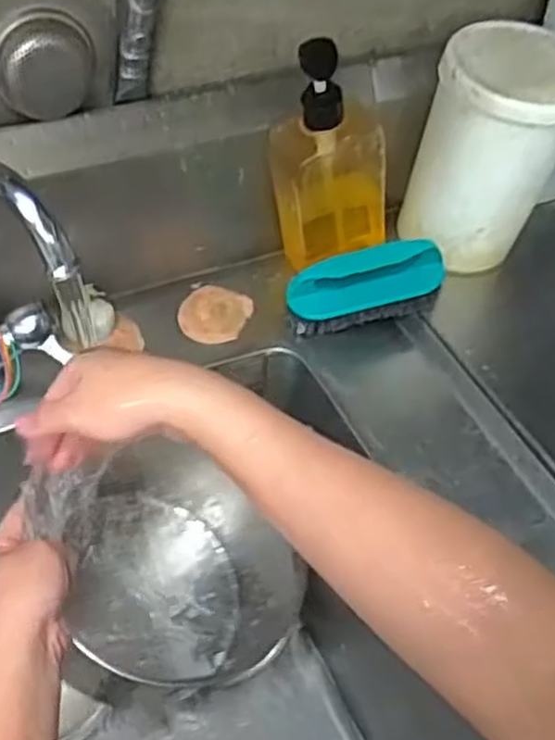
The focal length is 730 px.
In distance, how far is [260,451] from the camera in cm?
34.9

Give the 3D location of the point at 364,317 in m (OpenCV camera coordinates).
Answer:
(0.073, -0.044, 0.650)

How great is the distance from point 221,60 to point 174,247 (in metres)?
0.151

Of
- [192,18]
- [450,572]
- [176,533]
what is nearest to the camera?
[450,572]

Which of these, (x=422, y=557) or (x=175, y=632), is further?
(x=175, y=632)

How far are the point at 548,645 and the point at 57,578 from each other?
10.50 inches

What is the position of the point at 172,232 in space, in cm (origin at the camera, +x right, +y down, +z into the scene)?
(-9.0, -11.5, 62.5)

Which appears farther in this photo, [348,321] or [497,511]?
[348,321]

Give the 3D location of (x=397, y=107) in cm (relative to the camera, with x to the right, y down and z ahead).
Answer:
(9.8, -21.9, 65.0)

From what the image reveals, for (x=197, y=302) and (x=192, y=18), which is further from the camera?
(x=197, y=302)

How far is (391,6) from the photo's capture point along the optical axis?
2.060ft

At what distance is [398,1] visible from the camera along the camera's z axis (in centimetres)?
62.9

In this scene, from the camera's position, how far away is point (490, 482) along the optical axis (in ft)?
1.855

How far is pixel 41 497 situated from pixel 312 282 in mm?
290

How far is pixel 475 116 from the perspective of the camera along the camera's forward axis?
0.578 meters

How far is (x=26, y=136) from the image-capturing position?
51.7 centimetres

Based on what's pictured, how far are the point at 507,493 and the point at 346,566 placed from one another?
0.267m

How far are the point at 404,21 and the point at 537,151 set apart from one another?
0.162m

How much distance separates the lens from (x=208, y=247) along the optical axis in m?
0.654

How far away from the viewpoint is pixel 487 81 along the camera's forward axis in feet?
1.889

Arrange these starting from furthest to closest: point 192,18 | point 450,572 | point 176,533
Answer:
point 176,533 → point 192,18 → point 450,572

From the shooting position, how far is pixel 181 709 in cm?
74.4

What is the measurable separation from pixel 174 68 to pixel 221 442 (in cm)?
33.0
